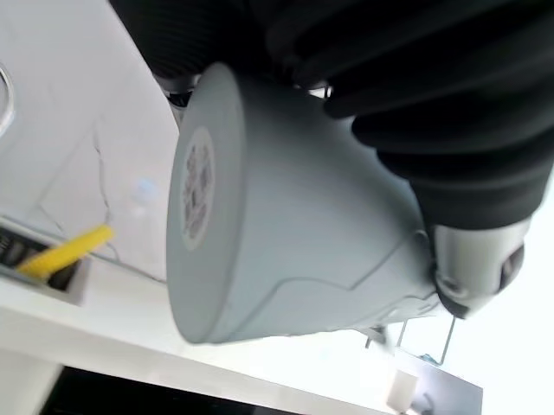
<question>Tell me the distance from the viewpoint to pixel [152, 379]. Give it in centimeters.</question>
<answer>Estimated at 31.1cm.</answer>
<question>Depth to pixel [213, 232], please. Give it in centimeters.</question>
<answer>Somewhere near 6.9cm.</answer>
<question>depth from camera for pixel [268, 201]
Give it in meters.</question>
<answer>Maybe 0.062m.</answer>
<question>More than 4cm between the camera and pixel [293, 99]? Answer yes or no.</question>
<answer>Yes</answer>
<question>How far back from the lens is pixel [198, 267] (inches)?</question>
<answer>About 3.0in.</answer>
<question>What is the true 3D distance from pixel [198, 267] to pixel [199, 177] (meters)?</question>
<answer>0.026m or so.</answer>
